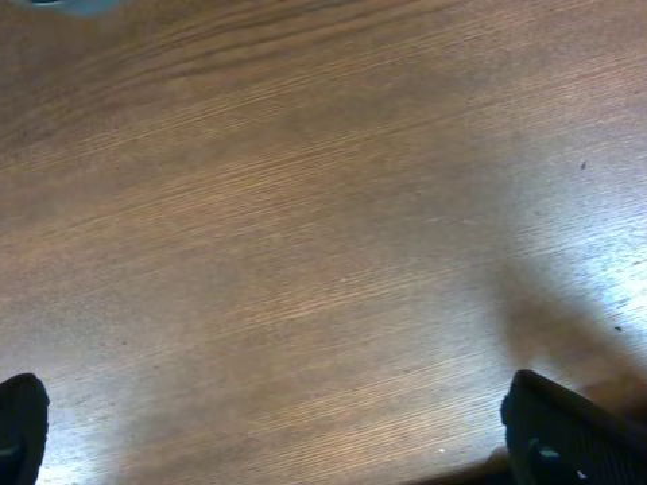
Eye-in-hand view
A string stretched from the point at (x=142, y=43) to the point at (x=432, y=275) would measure 249 millimeters.
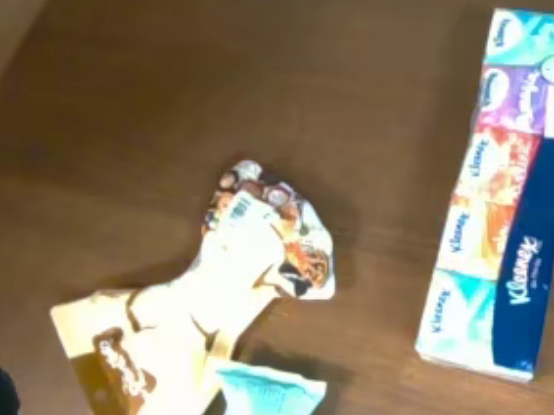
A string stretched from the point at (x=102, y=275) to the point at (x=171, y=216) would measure 73 millimeters.
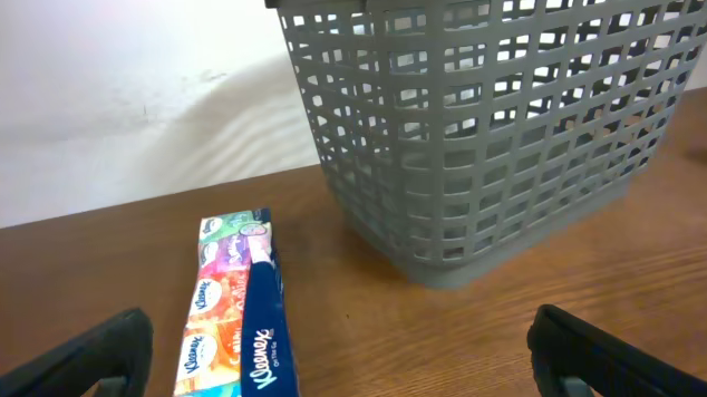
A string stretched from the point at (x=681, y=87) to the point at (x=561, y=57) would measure 222 millimeters.
